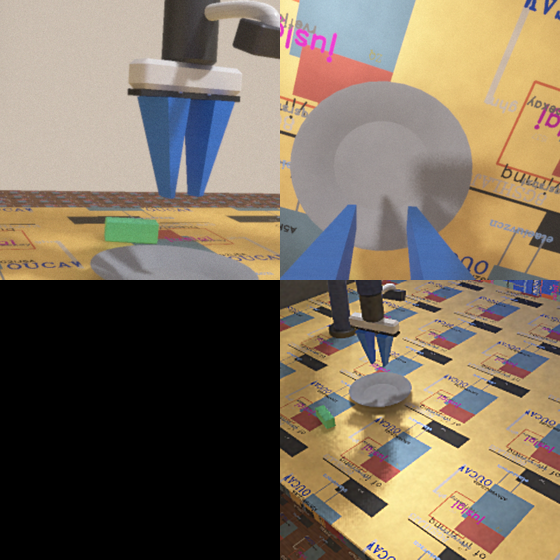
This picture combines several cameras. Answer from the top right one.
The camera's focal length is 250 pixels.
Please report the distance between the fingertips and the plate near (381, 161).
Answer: 8.2 centimetres
